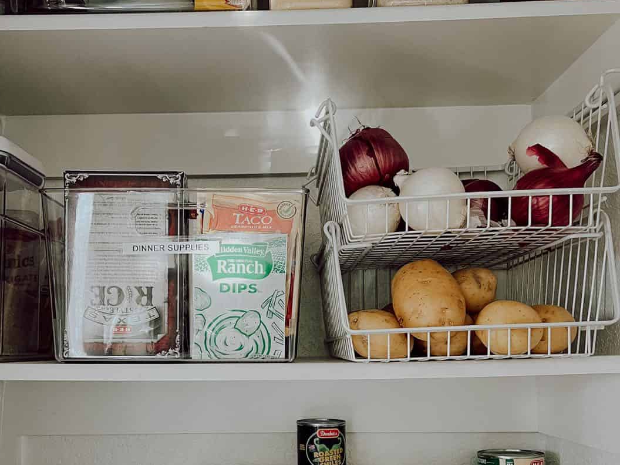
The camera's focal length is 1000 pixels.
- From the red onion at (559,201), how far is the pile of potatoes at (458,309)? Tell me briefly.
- Best guess: 6.1 inches.
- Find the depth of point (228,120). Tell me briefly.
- Close to 52.9 inches.
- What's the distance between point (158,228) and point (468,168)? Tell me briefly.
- Estimated: 17.6 inches.
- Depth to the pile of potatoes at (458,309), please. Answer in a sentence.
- The camera is 42.0 inches from the pile of potatoes at (458,309).
